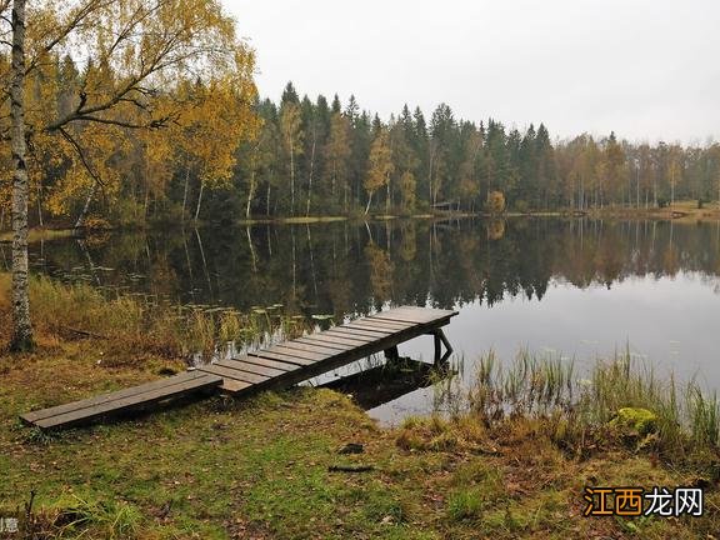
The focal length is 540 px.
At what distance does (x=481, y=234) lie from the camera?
5474cm

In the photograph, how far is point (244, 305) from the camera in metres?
18.9

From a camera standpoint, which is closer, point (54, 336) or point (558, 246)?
point (54, 336)

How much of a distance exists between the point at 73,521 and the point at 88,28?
11.0m

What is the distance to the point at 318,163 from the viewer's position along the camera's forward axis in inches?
2873

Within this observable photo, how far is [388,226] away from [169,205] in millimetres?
25027

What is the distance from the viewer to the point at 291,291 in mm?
22279

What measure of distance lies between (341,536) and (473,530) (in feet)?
3.76

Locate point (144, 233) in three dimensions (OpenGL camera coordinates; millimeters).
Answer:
(-20745, 3543, -51715)

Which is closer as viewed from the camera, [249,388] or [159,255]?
[249,388]

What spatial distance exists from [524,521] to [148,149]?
1204 cm

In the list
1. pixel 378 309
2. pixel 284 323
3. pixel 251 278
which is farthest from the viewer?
pixel 251 278

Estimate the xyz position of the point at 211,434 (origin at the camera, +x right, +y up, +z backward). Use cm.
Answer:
(-191, -212, -694)

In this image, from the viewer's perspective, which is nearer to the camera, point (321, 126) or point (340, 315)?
point (340, 315)

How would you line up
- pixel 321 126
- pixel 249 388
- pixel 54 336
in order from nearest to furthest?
pixel 249 388
pixel 54 336
pixel 321 126

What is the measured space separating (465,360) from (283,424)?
690cm

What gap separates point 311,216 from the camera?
7377 cm

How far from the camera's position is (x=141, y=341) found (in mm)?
11687

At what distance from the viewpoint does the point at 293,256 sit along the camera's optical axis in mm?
33927

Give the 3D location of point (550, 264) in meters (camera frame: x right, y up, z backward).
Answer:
(11.07, 0.33, -31.71)

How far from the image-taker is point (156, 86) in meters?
13.0

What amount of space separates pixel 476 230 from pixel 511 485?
56358 millimetres

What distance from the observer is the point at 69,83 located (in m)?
14.2
